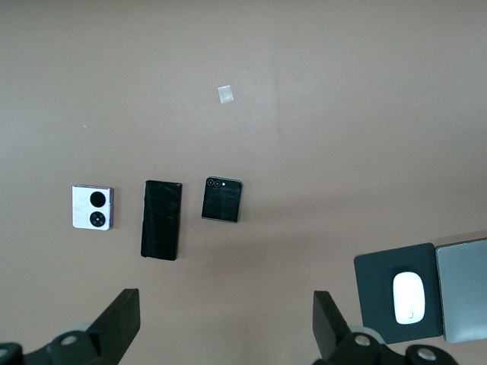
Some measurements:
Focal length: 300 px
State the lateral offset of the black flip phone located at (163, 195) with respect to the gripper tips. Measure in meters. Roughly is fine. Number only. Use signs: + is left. 0.15
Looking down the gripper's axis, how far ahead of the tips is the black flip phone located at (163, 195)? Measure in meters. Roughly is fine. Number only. 0.41
